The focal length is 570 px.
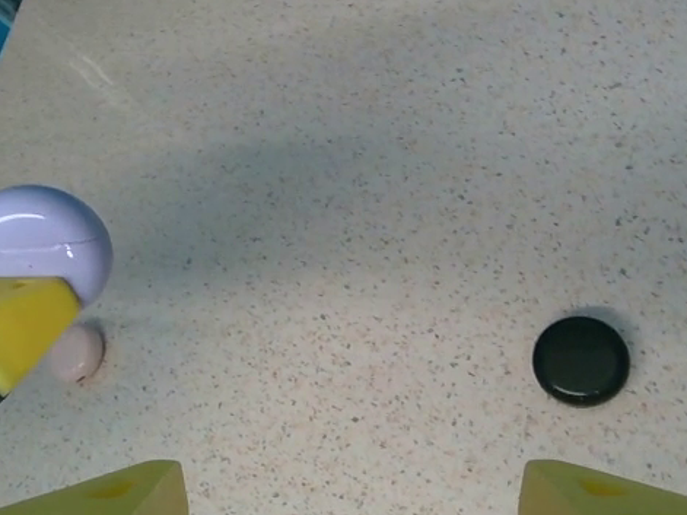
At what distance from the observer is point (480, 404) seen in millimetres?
328

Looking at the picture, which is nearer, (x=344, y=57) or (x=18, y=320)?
(x=18, y=320)

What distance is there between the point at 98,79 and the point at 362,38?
0.310 metres

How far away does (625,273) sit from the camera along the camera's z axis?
324mm

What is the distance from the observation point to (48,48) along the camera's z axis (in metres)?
0.684

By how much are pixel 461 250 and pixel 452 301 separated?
0.035m

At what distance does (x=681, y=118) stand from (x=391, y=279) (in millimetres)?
202

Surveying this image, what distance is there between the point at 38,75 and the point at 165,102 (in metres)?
0.229

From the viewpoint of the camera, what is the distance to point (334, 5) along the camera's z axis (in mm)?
508

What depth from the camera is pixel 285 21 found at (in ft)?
1.729

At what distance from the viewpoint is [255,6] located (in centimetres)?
55.1

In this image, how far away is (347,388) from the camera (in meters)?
0.366

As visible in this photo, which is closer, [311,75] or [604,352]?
[604,352]

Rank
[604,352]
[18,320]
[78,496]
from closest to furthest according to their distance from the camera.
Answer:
[78,496], [18,320], [604,352]

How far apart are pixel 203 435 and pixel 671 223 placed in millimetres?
328

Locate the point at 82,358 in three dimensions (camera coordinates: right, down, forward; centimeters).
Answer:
(-20.9, 8.1, 45.4)

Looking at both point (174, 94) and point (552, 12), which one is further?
point (174, 94)

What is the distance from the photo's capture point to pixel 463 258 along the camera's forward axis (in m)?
0.368

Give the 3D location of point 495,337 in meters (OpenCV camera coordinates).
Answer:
(0.091, 0.048, 0.340)

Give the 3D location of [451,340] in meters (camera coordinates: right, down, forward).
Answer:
(0.066, 0.051, 0.350)

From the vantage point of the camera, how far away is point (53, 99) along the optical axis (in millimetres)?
637

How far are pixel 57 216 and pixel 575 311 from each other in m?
0.270

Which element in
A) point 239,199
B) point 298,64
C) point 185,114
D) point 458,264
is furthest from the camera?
point 185,114
